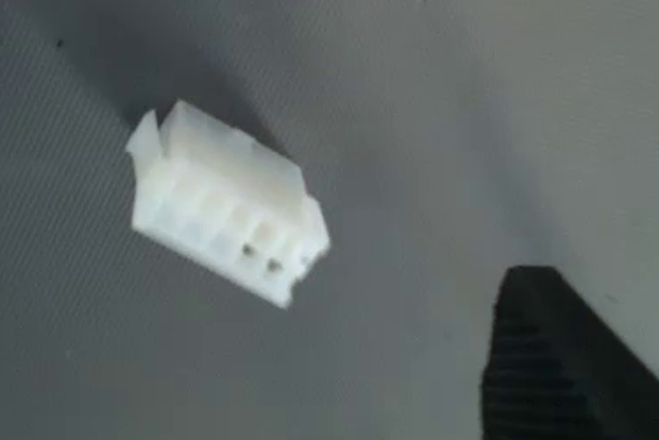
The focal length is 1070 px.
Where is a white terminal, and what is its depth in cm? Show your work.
Position in the image: (228, 202)
Edges: (126, 147), (325, 253)
Apparent span = √((325 − 126)² + (253 − 147)²) = 225 px
True span ≈ 3.2 cm
Distance = focal length × true span ÷ apparent span = 1070 × 3.2 ÷ 225 = 15.2 cm
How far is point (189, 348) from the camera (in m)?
0.178
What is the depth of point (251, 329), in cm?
17.7
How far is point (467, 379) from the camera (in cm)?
18.0
